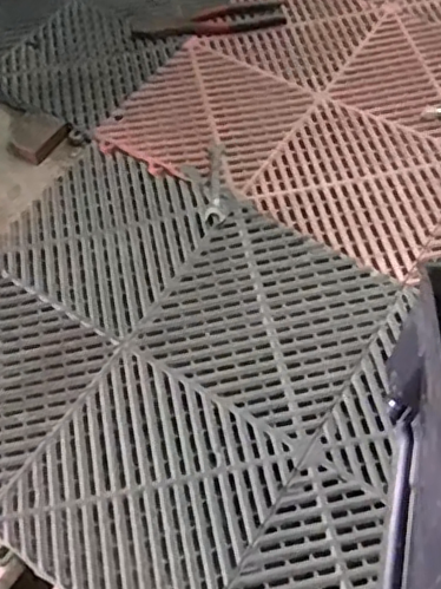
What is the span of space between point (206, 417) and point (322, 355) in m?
0.124

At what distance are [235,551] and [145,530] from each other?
0.076 metres

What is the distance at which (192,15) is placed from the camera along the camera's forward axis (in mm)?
944

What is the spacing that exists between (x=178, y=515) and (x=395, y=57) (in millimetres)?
640

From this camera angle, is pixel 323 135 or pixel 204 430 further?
pixel 323 135

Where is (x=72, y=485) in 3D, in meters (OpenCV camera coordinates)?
(-0.127, 0.164, 0.606)

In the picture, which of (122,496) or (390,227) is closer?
(122,496)

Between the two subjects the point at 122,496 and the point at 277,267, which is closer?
the point at 122,496

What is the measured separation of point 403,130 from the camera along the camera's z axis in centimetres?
81.7

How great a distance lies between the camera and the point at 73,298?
0.709 metres

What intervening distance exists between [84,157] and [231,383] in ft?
1.114

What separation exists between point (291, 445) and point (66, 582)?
215 millimetres

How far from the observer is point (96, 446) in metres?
0.626

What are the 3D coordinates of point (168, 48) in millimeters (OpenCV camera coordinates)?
(-70, -327, 908)

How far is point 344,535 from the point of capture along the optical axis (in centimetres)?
57.5

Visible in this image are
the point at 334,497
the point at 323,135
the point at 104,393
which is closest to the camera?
the point at 334,497

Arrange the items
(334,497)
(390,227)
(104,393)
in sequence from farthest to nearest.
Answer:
(390,227) > (104,393) > (334,497)

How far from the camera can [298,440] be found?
616 millimetres

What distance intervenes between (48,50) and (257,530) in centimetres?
67.5

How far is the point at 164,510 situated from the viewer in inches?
23.23

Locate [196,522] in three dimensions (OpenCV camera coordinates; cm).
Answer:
(-2.0, 18.8, 58.5)

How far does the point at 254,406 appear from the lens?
638mm

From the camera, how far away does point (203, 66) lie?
88.8 cm
